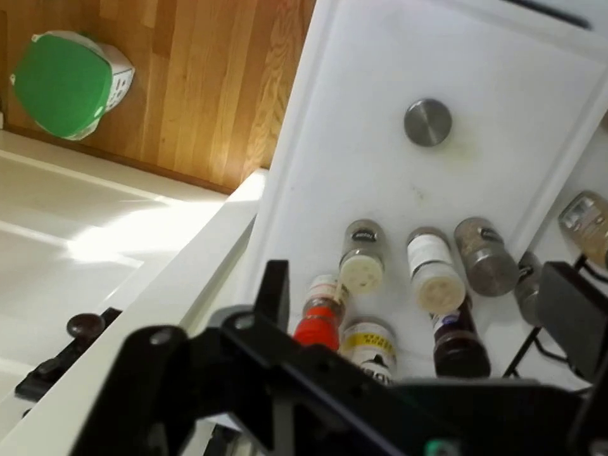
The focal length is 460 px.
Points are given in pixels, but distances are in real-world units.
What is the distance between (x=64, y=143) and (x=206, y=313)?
125.1 cm

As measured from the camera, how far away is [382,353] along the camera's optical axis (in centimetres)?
48.8

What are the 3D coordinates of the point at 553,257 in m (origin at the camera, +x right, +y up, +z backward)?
(0.285, -0.034, -0.520)

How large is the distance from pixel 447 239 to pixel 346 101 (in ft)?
0.59

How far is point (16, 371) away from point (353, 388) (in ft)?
2.91

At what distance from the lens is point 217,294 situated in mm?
900

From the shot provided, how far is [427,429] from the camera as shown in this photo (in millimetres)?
72

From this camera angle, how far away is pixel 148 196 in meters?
1.53

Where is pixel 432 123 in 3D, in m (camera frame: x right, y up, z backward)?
(0.125, 0.101, -0.446)

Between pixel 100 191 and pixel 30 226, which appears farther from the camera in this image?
pixel 100 191

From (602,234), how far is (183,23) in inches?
56.17

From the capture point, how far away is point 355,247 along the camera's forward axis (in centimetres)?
44.1

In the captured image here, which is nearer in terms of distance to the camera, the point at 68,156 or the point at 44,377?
the point at 44,377

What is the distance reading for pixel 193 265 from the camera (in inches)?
36.02

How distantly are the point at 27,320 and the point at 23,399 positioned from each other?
0.22 metres

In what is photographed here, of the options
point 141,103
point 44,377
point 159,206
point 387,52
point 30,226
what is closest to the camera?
point 387,52

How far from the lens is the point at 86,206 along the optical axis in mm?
1379

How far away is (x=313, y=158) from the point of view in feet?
1.63

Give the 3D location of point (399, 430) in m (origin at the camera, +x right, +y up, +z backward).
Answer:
(0.015, -0.032, -0.072)

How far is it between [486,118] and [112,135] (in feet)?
5.05

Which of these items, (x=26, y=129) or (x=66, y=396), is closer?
(x=66, y=396)

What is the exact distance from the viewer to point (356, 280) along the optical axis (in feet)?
1.41

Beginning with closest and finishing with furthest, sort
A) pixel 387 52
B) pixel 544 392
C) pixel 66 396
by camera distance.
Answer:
pixel 544 392, pixel 387 52, pixel 66 396
